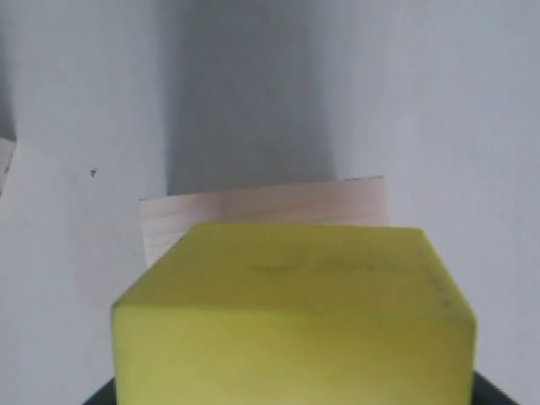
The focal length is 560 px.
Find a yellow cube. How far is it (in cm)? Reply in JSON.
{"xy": [288, 345], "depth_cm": 8.0}
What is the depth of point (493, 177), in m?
0.273
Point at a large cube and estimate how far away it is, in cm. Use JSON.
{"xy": [294, 390], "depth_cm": 8.1}
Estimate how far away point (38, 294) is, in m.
0.255
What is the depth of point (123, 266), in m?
0.257
